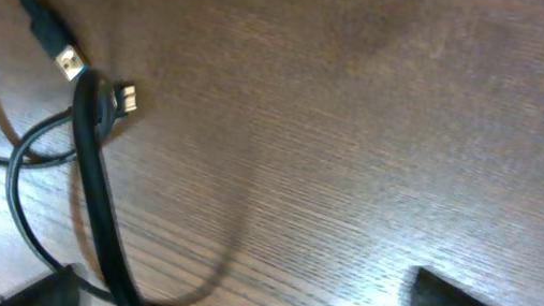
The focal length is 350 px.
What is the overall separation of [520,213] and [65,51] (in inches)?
8.79

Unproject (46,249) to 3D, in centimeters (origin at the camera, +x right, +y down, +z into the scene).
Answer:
(-15.0, 6.4, 21.8)

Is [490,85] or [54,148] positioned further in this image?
[54,148]

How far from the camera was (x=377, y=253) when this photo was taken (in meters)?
0.17

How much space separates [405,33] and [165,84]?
10.8 centimetres

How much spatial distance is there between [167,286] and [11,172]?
11.9cm

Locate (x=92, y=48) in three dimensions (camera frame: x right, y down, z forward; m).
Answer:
(-0.090, -0.053, 0.170)

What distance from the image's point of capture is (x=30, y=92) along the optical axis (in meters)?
0.18

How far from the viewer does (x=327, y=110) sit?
156mm

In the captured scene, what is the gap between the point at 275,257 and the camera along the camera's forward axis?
7.18 inches

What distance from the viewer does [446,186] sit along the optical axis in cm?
15.5

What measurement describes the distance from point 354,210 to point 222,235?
0.230 feet

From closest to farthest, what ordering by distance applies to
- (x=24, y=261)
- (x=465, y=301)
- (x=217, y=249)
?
(x=465, y=301), (x=217, y=249), (x=24, y=261)

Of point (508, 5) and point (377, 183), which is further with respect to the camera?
point (377, 183)

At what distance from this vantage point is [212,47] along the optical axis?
0.16 meters

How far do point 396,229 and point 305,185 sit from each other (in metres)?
0.05

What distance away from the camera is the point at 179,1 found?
0.15 m

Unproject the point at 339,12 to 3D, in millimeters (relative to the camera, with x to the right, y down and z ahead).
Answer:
(27, -56, 144)

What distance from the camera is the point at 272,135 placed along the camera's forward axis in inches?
6.47

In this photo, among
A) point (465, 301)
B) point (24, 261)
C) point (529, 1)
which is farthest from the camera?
point (24, 261)

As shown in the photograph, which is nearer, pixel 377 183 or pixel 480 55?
pixel 480 55

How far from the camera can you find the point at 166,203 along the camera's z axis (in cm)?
18.7

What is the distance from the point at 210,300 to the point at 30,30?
178mm
